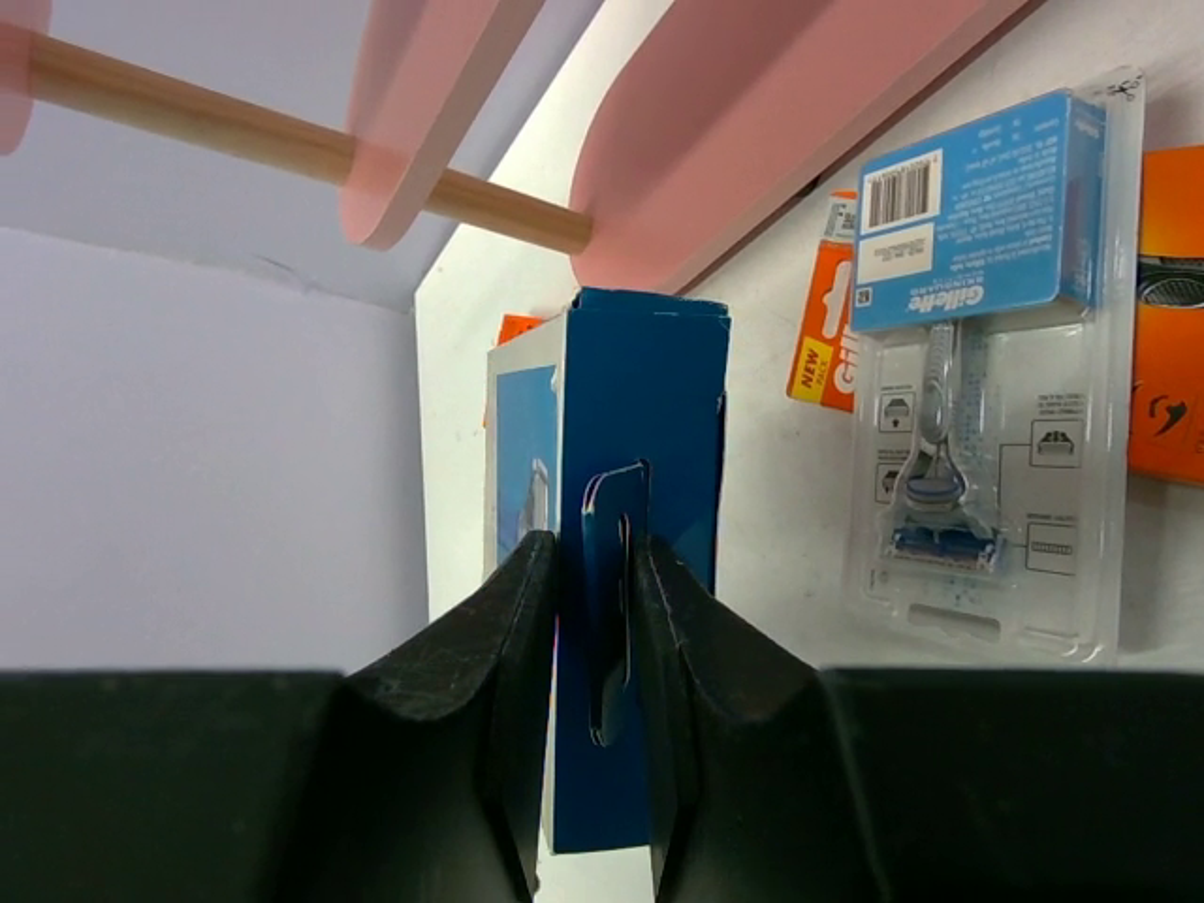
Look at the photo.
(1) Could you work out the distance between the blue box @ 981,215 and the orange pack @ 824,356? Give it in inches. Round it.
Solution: 4in
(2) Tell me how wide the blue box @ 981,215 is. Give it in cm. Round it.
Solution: 8cm
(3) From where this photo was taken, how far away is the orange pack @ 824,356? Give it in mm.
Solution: 337mm
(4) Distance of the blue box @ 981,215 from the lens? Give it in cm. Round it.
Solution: 25cm
